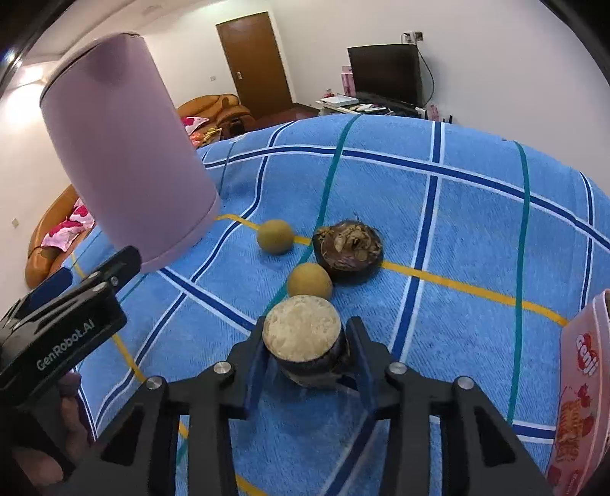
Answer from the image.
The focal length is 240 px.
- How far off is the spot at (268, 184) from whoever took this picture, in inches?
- The spot at (268, 184) sits 8.2 in from the camera.
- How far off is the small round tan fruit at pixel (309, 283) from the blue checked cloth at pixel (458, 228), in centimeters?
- Straight-line distance, the blue checked cloth at pixel (458, 228) to the small round tan fruit at pixel (309, 283): 10.9 cm.
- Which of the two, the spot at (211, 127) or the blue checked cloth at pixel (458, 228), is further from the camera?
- Looking at the spot at (211, 127) and the blue checked cloth at pixel (458, 228), the one further back is the spot at (211, 127).
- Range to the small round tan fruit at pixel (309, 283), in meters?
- Measured from the camera, the small round tan fruit at pixel (309, 283) is 0.128 m away.
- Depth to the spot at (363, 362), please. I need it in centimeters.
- The camera sees the spot at (363, 362) at a depth of 7.9 cm.
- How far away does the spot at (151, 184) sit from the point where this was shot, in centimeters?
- The camera is separated from the spot at (151, 184) by 15.6 cm.
